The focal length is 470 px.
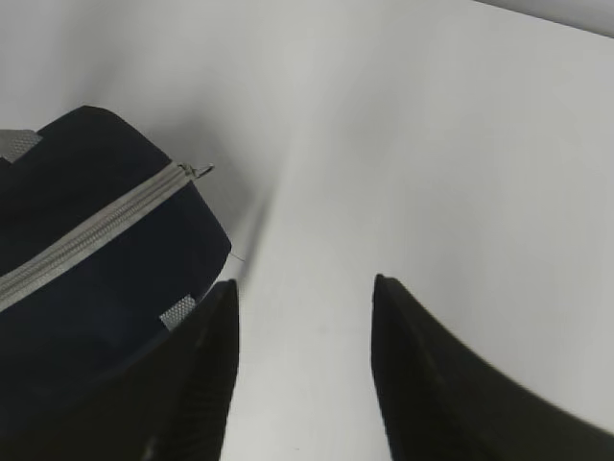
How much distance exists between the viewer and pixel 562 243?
429 millimetres

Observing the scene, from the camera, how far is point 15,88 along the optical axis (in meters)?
0.460

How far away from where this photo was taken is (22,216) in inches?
10.86

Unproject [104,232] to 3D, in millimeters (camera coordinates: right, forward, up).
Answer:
(-118, 272, -11)

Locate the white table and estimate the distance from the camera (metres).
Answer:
(460,173), 0.440 metres

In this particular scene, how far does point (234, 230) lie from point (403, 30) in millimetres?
254

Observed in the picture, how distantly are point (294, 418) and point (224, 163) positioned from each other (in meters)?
0.238

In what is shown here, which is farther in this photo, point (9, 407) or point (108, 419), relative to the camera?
point (9, 407)

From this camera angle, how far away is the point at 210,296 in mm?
106

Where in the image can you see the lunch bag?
(87, 327)

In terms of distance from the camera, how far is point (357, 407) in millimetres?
412

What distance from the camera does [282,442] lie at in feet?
1.346

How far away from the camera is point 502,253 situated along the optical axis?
0.429 meters

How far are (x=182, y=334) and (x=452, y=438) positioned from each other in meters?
0.051

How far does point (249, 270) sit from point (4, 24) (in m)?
0.347

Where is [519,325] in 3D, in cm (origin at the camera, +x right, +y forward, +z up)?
(18.6, 41.9, -9.9)

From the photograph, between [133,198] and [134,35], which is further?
[134,35]

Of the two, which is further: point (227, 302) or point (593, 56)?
point (593, 56)

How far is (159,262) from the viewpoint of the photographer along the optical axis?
28.1cm
